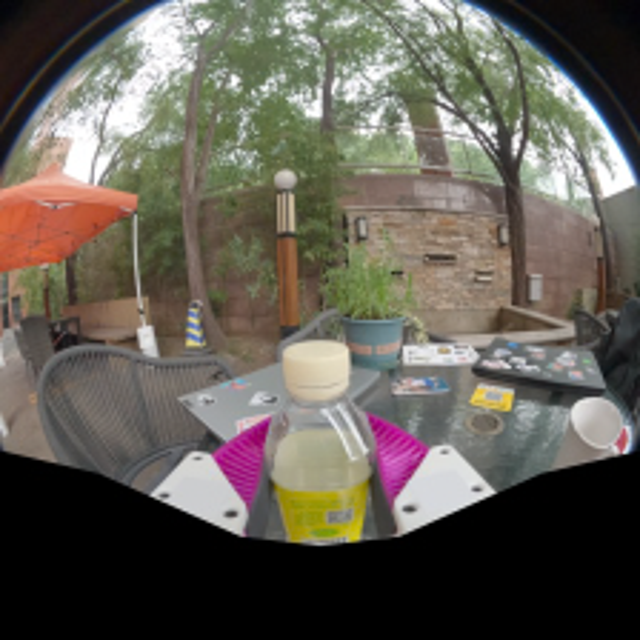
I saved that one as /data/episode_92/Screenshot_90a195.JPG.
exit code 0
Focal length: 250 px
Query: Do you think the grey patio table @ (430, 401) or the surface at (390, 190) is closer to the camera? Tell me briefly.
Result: The grey patio table @ (430, 401).
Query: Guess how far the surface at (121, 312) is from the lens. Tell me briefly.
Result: It's about 2.7 m away.
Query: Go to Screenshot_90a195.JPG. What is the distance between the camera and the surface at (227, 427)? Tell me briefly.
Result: It's about 0.3 m away.
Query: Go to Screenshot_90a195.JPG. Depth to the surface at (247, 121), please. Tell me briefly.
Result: 2.4 m from the camera.
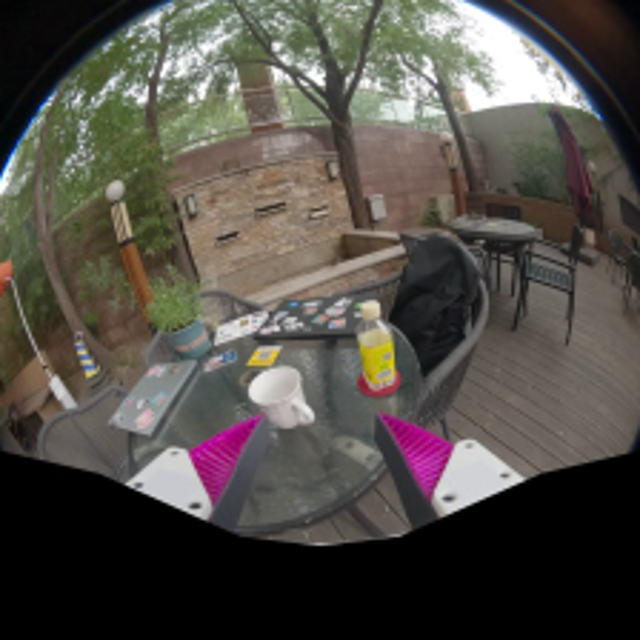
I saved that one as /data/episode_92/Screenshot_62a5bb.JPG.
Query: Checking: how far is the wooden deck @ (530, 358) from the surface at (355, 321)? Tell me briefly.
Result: ~1.6 m
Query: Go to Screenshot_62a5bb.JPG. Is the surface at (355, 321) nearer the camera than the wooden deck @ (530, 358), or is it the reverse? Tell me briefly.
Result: Closer: the surface at (355, 321)
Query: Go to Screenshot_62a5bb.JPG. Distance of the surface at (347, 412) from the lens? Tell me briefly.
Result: I'd say 0.5 m.
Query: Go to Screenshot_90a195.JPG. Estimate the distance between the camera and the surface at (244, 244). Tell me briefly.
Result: About 2.8 m from the camera.
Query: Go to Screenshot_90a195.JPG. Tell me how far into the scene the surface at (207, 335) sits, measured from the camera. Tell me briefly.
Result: Somewhere near 2.9 m.
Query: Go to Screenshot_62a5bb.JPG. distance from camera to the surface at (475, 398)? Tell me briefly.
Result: The depth is 1.2 m.
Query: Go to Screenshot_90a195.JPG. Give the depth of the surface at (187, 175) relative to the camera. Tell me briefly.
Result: Around 2.4 m.
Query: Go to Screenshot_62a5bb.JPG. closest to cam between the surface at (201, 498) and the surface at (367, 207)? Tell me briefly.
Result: The surface at (201, 498), I think.
